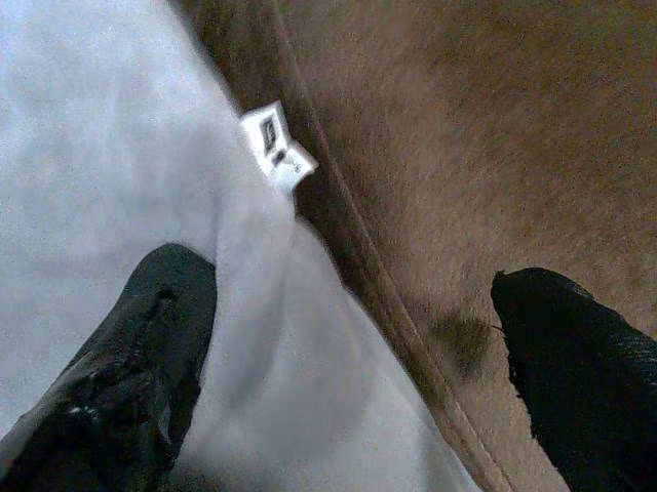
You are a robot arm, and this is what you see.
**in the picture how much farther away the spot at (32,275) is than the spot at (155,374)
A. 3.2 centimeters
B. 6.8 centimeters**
A

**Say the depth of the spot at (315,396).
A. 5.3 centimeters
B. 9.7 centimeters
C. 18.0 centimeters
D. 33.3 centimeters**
B

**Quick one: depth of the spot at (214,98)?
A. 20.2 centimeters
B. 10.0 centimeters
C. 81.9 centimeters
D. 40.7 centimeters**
B

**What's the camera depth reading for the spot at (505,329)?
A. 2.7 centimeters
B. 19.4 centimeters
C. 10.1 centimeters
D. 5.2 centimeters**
C

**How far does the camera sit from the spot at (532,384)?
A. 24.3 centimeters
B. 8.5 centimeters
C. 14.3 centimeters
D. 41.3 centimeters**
B

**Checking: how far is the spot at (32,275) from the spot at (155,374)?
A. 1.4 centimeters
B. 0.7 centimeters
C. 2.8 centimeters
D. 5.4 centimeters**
D

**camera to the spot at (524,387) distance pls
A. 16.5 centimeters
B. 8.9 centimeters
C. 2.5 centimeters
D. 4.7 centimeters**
B

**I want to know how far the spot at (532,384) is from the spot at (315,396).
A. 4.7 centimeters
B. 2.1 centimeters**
A

